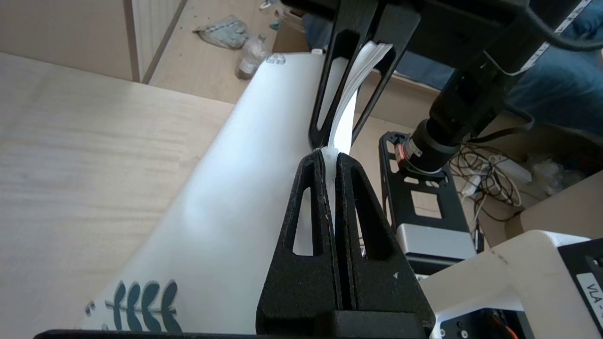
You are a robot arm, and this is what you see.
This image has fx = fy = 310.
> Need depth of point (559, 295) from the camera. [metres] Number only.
0.244
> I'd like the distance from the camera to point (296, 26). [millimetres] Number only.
1305
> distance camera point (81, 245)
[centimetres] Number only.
21.6
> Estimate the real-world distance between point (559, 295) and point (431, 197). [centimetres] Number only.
32.5
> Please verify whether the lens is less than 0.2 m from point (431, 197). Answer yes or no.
no
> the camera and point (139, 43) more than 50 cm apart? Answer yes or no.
no
